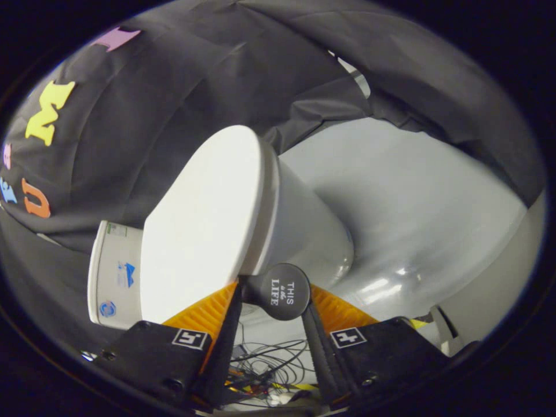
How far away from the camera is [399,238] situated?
389 millimetres

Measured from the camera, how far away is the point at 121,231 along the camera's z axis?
41.1 cm

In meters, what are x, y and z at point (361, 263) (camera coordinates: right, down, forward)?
(0.215, 0.162, 0.428)

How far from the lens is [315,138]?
0.766m

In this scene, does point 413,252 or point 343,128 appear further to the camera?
point 343,128

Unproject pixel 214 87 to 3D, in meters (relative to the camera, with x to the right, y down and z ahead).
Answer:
(-0.276, -0.613, 0.614)

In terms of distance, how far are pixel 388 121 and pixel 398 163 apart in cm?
22.6

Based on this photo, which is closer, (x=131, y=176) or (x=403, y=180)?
(x=403, y=180)

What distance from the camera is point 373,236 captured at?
442 millimetres

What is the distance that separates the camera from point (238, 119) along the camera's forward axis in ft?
2.573

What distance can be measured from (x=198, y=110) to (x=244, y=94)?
22.5 cm

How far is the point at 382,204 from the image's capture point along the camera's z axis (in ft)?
1.501

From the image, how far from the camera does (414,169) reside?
419 mm

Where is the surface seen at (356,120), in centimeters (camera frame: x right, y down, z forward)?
(32.8, -42.2, 64.4)

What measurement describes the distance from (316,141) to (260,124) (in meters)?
0.300

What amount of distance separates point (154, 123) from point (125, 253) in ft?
2.139

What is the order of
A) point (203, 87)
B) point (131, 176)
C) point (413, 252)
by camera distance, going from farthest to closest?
1. point (131, 176)
2. point (203, 87)
3. point (413, 252)

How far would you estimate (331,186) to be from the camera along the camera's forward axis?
1.966 ft

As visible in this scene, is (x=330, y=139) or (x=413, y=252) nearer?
(x=413, y=252)

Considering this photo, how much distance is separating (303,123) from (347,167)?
0.346 metres

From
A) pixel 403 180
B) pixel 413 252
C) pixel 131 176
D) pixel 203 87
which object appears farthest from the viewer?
pixel 131 176

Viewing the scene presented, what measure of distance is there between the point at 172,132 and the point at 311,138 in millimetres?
646

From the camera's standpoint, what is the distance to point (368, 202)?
0.489 metres
